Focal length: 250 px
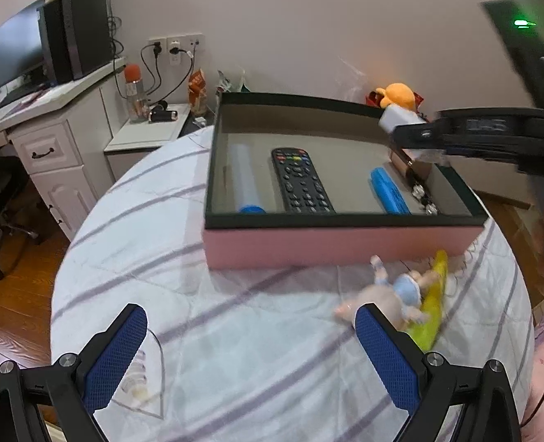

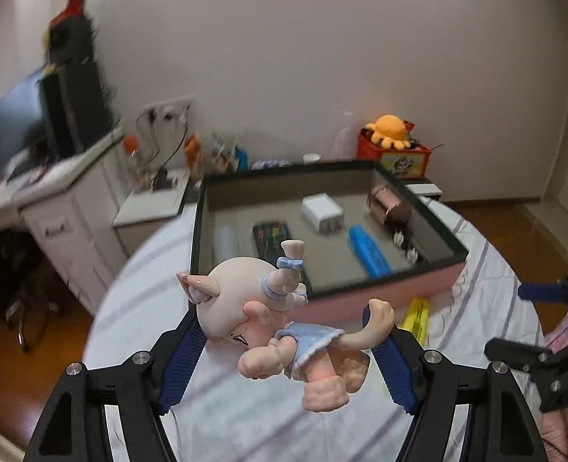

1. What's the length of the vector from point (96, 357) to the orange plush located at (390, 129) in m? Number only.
1.197
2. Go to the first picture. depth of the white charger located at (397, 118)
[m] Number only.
0.173
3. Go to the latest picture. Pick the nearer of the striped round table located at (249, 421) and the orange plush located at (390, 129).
striped round table
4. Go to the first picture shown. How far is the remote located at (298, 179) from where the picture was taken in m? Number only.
0.249
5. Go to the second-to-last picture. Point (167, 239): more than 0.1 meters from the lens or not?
Yes
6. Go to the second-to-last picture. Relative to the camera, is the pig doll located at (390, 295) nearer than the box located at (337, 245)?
Yes
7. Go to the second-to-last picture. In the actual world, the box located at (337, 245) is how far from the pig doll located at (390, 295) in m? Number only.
0.056
